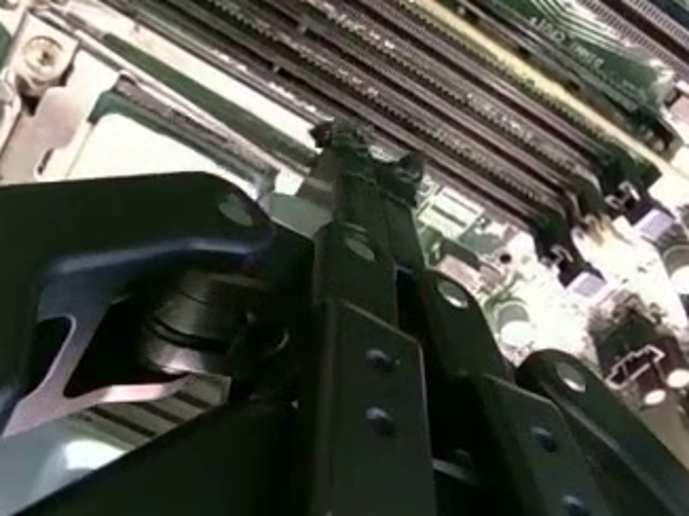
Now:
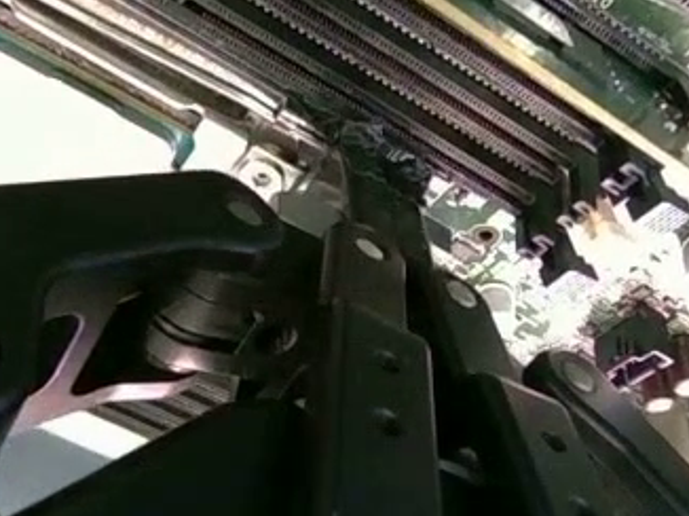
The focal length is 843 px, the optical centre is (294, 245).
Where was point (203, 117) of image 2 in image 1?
[280, 166]
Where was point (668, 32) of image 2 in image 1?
[645, 84]
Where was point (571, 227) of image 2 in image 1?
[581, 238]
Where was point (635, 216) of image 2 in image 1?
[632, 223]
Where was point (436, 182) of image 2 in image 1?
[465, 214]
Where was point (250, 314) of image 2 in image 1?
moved
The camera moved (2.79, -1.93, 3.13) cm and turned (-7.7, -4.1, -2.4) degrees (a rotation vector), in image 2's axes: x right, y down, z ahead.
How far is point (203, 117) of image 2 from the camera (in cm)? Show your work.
Same point in image 1: (280, 166)
Lens distortion: small
Corrected for the turn = (280, 166) rotated by (7.7, 4.1, 2.4) degrees = (347, 50)
Disparity in x = 347 - 203 = 144 px
Pixels from centre = 347 - 294 = 53 px
Depth = (focal length * move right - pixels from centre * move ahead) / disparity = (843 * 2.79 - 53 * 3.13) / 144 = (2351.97 - 165.89) / 144 = 2186.08 / 144 = 15.2 cm
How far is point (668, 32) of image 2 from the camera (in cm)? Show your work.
Same point in image 1: (645, 84)
Lens distortion: small
Corrected for the turn = (645, 84) rotated by (7.7, 4.1, 2.4) degrees = (742, -28)
Disparity in x = 742 - 668 = 74 px
Pixels from centre = 742 - 294 = 448 px
Depth = (focal length * move right - pixels from centre * move ahead) / disparity = (843 * 2.79 - 448 * 3.13) / 74 = (2351.97 - 1402.24) / 74 = 949.73 / 74 = 12.8 cm
